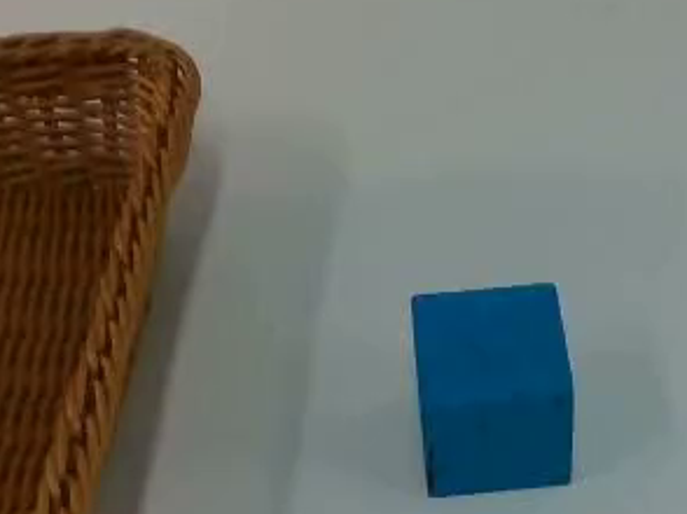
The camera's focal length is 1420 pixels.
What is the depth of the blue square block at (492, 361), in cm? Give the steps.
Actual size ≈ 6.7 cm
Edges: (486, 291), (504, 489)
Size in the image = √((504 - 486)² + (489 - 291)²) = 199 px
Depth = focal length · actual size / size in the image = 1420 · 6.7 / 199 = 47.8 cm
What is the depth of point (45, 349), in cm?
51.6
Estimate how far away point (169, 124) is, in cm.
51.4
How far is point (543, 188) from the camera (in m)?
0.582
